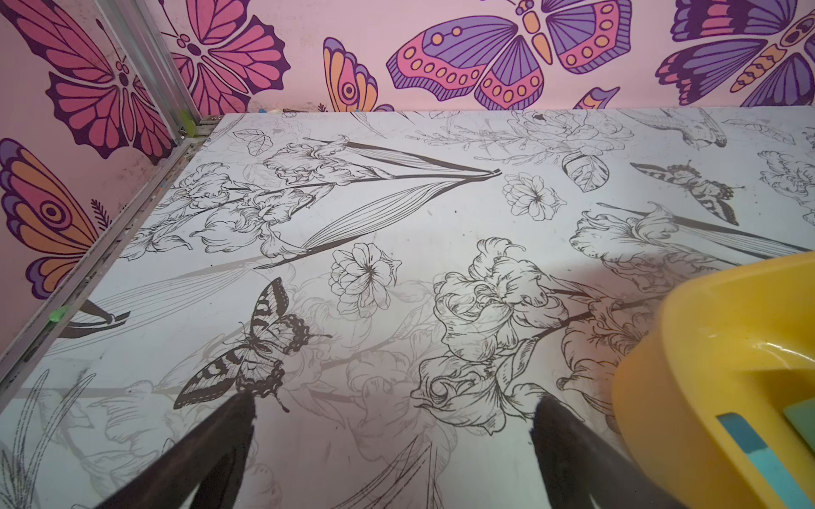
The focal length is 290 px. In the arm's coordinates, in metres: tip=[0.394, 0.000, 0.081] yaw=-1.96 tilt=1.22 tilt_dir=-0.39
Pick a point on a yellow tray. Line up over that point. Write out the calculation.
Yellow tray: at (723, 357)
Going straight down, the gripper lands at: (402, 458)
Gap right in the picture ~ 0.198 m
Gap up in the picture ~ 0.045 m
Picture right, in the arm's axes = (cos(yaw), sin(yaw)) = (cos(-1.96), sin(-1.96)) = (-0.379, -0.925)
Picture up, in the arm's axes = (-sin(yaw), cos(yaw)) = (0.925, -0.379)
Move = gap right * picture right + gap up * picture up = 0.198 * (-0.379, -0.925) + 0.045 * (0.925, -0.379) = (-0.033, -0.200) m
Goal = tip + move = (0.394, 0.000) + (-0.033, -0.200) = (0.361, -0.200) m
Distance to move = sqrt((-0.033)**2 + (-0.200)**2) = 0.203 m
Already lined up (within 0.02 m)? 0.203 >= 0.02, so no
